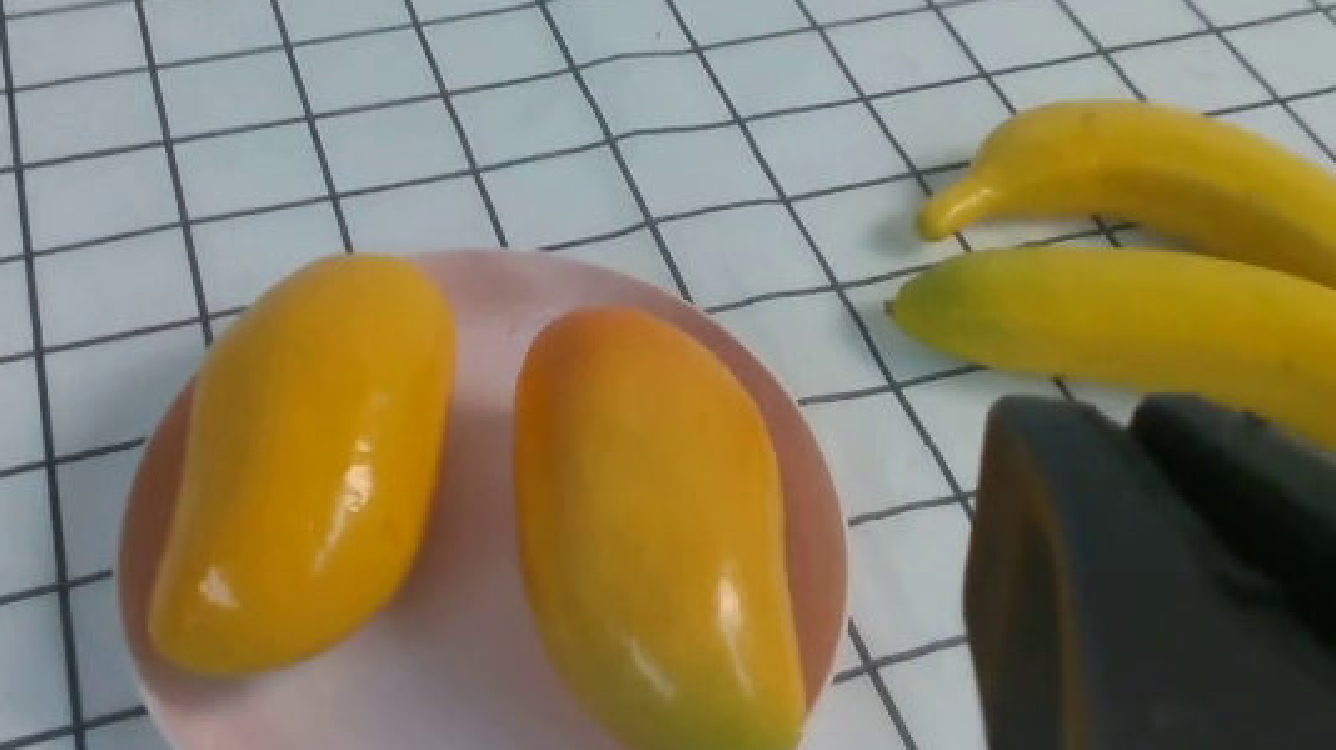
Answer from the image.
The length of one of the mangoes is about 4.2 inches.
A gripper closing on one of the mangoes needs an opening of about 2.4 inches.
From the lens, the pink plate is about 14.8 inches away.
